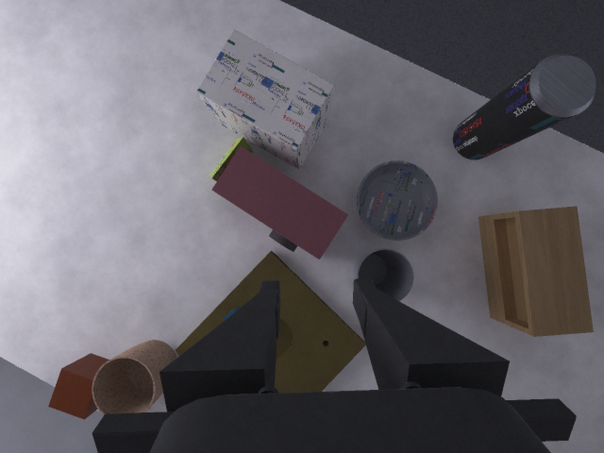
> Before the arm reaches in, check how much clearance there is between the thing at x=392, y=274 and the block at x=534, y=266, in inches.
4.4
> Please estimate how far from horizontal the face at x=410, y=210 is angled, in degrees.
0
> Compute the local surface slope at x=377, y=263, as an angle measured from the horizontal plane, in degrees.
1
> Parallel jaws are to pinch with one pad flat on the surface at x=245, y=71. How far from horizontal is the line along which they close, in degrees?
90
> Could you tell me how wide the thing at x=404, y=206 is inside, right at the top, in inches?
3.6
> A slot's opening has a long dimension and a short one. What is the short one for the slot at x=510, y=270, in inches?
1.4
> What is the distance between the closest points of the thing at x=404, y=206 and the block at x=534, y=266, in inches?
2.4
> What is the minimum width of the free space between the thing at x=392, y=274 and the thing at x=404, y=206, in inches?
0.6
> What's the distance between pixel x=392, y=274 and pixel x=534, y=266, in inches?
5.4
